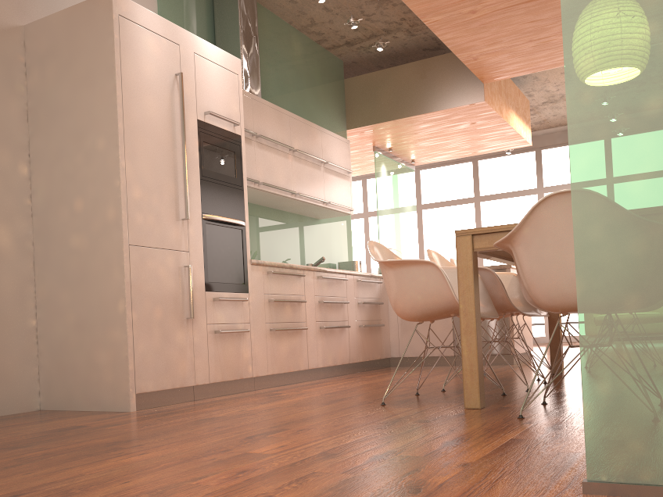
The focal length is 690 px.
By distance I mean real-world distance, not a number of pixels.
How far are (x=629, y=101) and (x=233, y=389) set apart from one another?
3.40m

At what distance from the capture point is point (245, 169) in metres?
4.79

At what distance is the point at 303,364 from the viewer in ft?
17.1

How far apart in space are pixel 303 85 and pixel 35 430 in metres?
4.93

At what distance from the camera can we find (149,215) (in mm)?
3902

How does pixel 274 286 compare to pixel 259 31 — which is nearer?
pixel 274 286

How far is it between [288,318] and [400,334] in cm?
187

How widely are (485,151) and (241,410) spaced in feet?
21.8

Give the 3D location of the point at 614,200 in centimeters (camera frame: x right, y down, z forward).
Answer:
(61, -10, 152)

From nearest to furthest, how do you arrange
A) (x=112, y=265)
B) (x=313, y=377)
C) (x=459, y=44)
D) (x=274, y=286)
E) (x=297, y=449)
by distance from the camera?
(x=297, y=449) < (x=112, y=265) < (x=274, y=286) < (x=313, y=377) < (x=459, y=44)

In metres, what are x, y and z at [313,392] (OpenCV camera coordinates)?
(-0.12, 0.90, 4.26)

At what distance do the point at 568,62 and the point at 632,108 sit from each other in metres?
0.18

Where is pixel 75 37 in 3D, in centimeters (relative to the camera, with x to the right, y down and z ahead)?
(-144, -118, 397)

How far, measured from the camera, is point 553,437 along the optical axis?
87.7 inches

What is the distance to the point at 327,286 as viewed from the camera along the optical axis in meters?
5.68

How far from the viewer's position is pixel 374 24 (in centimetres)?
713

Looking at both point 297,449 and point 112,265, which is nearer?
point 297,449

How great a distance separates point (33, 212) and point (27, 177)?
21 centimetres

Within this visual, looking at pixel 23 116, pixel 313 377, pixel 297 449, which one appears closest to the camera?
pixel 297 449

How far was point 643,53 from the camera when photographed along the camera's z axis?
1520 millimetres

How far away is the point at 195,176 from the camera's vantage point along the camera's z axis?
14.1 ft

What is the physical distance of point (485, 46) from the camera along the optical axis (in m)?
6.27

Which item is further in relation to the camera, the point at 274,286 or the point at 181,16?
the point at 181,16
